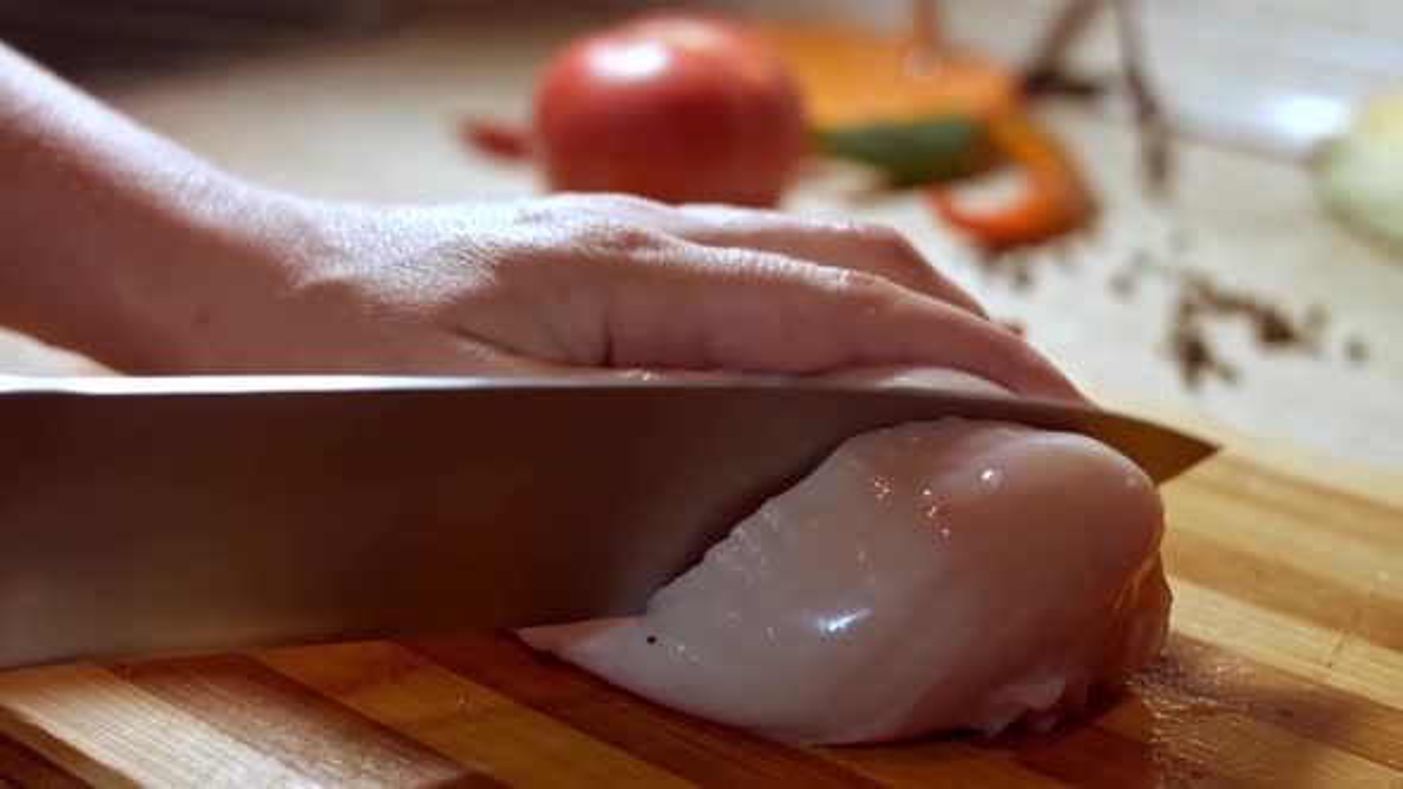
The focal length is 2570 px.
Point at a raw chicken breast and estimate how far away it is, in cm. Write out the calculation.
Location: (909, 595)
Opposite edges: (529, 642), (1156, 538)
Span in pixels = √((1156 - 529)² + (642 - 538)²) = 636 px
Physical span ≈ 12.1 cm
Distance from the camera = focal length · physical span / span in pixels = 2570 · 12.1 / 636 = 48.9 cm
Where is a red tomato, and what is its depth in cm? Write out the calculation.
Location: (671, 112)
Opposite edges: (536, 105), (804, 122)
Span in pixels = √((804 - 536)² + (122 - 105)²) = 269 px
Physical span ≈ 7.7 cm
Distance from the camera = focal length · physical span / span in pixels = 2570 · 7.7 / 269 = 73.6 cm
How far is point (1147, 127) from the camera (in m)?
0.899
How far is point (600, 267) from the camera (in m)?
0.503
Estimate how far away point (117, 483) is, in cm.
47.2
